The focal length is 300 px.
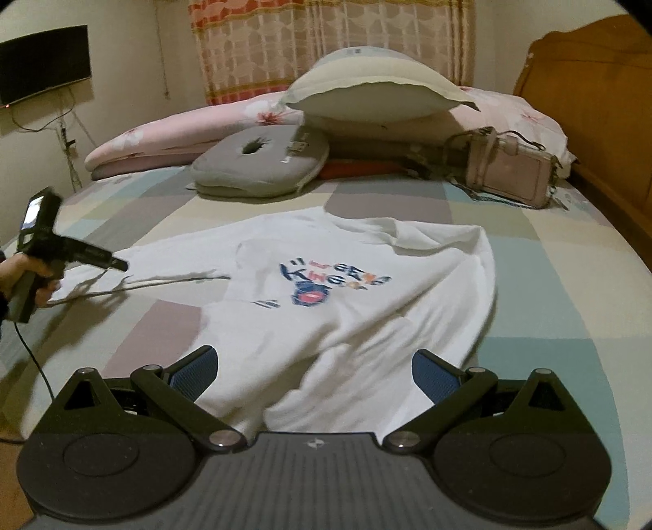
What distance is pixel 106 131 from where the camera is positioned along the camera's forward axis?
5.298ft

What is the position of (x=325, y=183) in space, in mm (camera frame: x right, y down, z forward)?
(22, -226, 683)

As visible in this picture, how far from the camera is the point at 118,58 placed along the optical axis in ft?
4.813

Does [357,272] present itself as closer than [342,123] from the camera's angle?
Yes

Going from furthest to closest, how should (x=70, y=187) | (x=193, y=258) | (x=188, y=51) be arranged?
1. (x=188, y=51)
2. (x=70, y=187)
3. (x=193, y=258)

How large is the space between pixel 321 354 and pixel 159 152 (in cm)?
109.5

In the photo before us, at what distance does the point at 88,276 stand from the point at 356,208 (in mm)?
535

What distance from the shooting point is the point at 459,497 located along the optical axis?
3.8 cm

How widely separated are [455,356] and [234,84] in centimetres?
275.3

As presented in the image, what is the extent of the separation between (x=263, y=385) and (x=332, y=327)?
0.078 metres

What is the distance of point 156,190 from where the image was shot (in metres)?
0.795

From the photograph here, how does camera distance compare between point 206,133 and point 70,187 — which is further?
point 70,187

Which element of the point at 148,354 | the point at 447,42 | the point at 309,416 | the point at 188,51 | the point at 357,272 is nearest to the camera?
the point at 309,416

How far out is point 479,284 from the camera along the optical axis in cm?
34.2

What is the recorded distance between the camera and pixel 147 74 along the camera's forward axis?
5.941 feet

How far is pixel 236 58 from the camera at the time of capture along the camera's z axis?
2035mm

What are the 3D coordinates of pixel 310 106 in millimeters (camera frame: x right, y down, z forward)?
(-11, -392, 605)

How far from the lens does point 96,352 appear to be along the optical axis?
0.322m

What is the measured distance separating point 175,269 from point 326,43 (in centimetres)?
233.8

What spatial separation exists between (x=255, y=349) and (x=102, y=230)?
2.167 ft

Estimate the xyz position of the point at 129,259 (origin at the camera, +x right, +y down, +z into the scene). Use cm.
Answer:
(-34.9, -4.1, 49.3)

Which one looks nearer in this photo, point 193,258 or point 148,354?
point 148,354

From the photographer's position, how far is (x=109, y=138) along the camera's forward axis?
165.7cm
